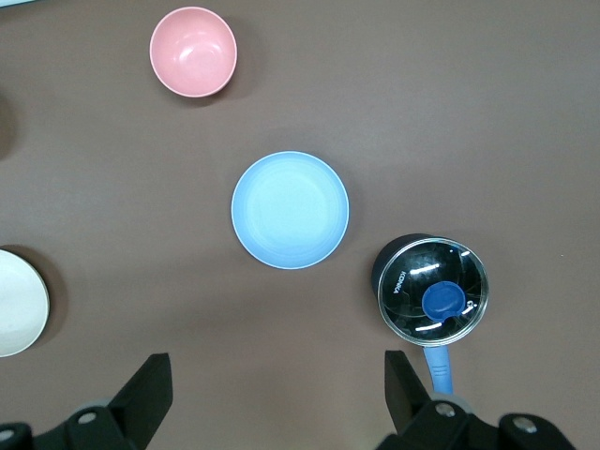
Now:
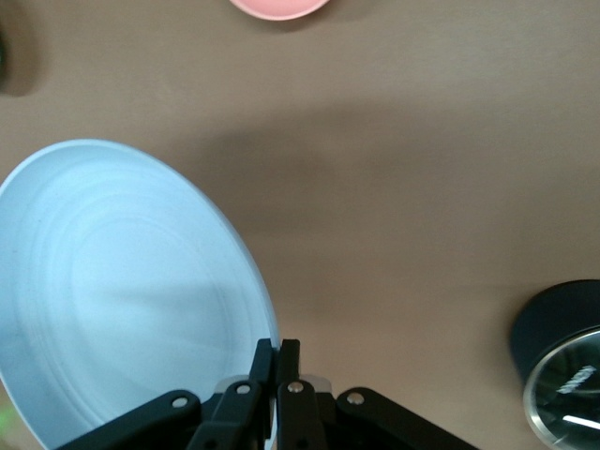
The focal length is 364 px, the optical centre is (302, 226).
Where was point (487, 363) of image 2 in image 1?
[366, 304]
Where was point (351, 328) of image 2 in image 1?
[269, 301]
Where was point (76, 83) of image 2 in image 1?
[45, 150]
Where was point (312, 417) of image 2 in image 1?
on the gripper
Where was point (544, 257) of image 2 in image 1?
[377, 220]
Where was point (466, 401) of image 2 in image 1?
[360, 340]
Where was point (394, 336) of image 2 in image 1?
[300, 299]
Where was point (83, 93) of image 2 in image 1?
[51, 156]
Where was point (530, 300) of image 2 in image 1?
[377, 250]
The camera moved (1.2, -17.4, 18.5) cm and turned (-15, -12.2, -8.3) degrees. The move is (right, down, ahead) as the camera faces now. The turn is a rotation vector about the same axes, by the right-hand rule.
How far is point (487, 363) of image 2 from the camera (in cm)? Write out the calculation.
Match in image 1: (366, 304)
Lens distortion: small
Corrected for the turn = (366, 304) rotated by (15, 12.2, 8.3) degrees = (442, 224)
Shift in y = 224 − 363 = -139 px
Pixels from centre = 224 − 226 = -2 px
Depth = (focal length × move down − pixels from centre × move ahead) ÷ shift = (364 × (-17.4) − (-2) × 18.5) ÷ (-139) = (-6333.6 − (-37)) ÷ (-139) = -6296.6 ÷ (-139) = 45.3 cm
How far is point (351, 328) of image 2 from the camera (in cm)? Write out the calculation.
Match in image 1: (269, 301)
Lens distortion: small
Corrected for the turn = (269, 301) rotated by (15, 12.2, 8.3) degrees = (343, 205)
Shift in y = 205 − 328 = -123 px
Pixels from centre = 205 − 226 = -21 px
Depth = (focal length × move down − pixels from centre × move ahead) ÷ shift = (364 × (-17.4) − (-21) × 18.5) ÷ (-123) = (-6333.6 − (-388.5)) ÷ (-123) = -5945.1 ÷ (-123) = 48.3 cm
